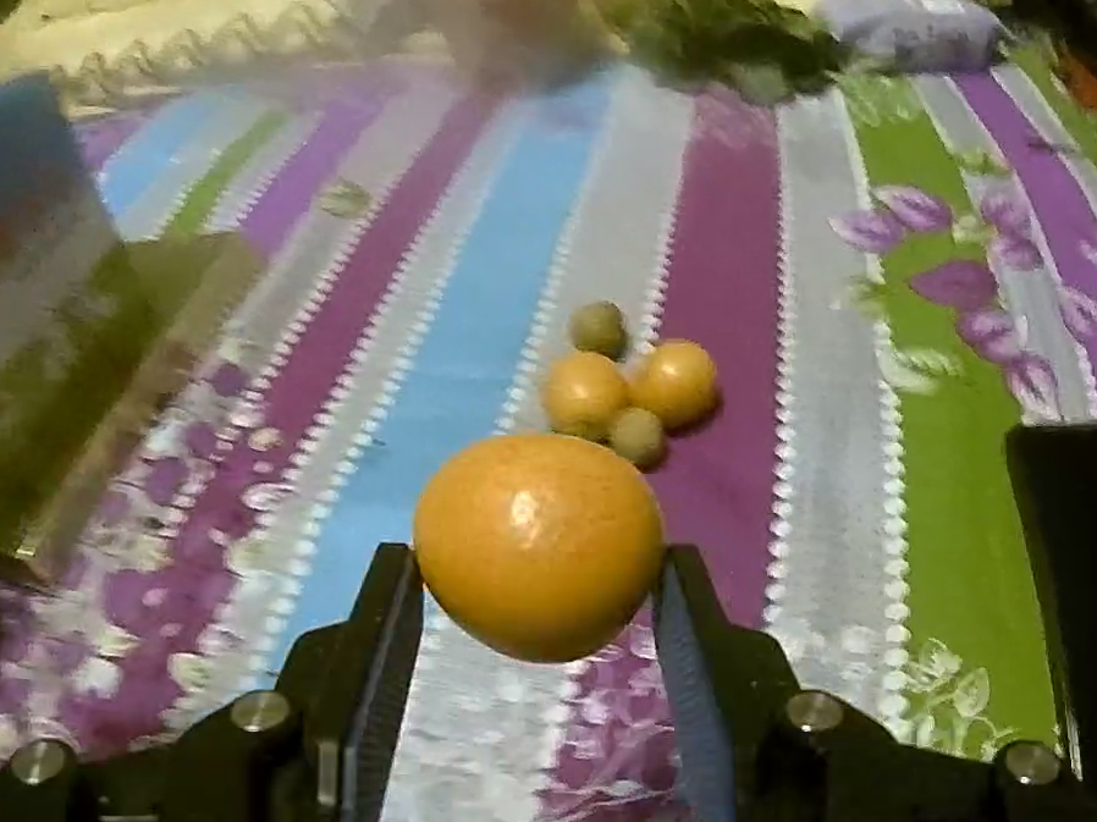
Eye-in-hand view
Query: Ignore everything else; how wide is the large orange at (540, 542) (cm)? Leave out the unit.
Result: 3.7
Query: How far is the large orange at (540, 542) from me, looking through this camera (cm)? Leave out the unit.
Result: 10.5
